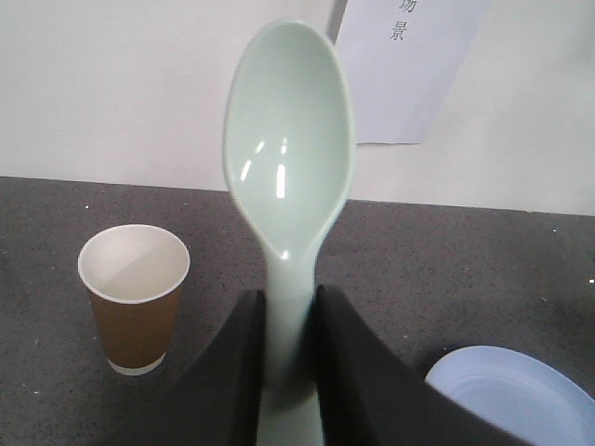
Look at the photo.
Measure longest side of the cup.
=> 134 millimeters
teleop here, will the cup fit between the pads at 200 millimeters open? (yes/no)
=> yes
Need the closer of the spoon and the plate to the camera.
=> the spoon
